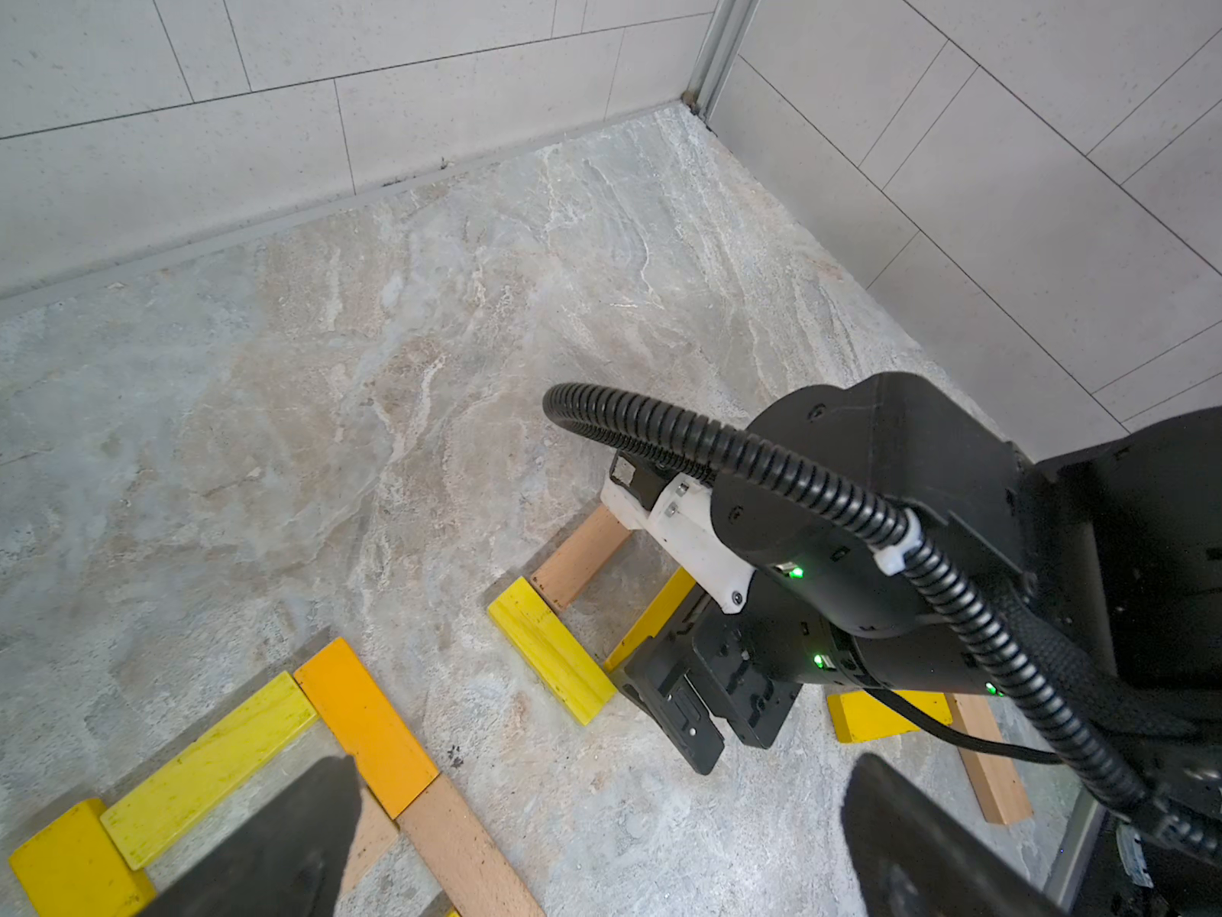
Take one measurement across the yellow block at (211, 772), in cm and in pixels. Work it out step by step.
Actual span ≈ 2.9 cm
Edges: (190, 746), (228, 793)
Span in pixels = √((228 − 190)² + (793 − 746)²) = 60 px
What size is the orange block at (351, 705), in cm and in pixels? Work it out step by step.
Actual span ≈ 8.7 cm
Edges: (316, 656), (416, 797)
Span in pixels = √((416 − 316)² + (797 − 656)²) = 173 px
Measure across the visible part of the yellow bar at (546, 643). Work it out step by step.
Actual span ≈ 8.9 cm
Edges: (503, 592), (601, 709)
Span in pixels = √((601 − 503)² + (709 − 592)²) = 153 px
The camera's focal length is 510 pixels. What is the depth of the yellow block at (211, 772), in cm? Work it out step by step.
Depth = focal length × actual span ÷ span in pixels = 510 × 2.9 ÷ 60 = 24.6 cm
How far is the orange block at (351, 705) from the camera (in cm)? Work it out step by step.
Depth = focal length × actual span ÷ span in pixels = 510 × 8.7 ÷ 173 = 25.6 cm
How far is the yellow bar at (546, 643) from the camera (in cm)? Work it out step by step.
Depth = focal length × actual span ÷ span in pixels = 510 × 8.9 ÷ 153 = 29.7 cm
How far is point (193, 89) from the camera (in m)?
0.329
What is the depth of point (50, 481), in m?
0.287
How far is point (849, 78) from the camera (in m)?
0.549
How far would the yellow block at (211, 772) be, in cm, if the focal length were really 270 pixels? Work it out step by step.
Depth = focal length × actual span ÷ span in pixels = 270 × 2.9 ÷ 60 = 13.1 cm
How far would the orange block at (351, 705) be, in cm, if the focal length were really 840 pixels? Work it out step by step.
Depth = focal length × actual span ÷ span in pixels = 840 × 8.7 ÷ 173 = 42.2 cm
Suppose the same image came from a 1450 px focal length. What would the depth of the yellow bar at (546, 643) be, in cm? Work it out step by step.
Depth = focal length × actual span ÷ span in pixels = 1450 × 8.9 ÷ 153 = 84.3 cm
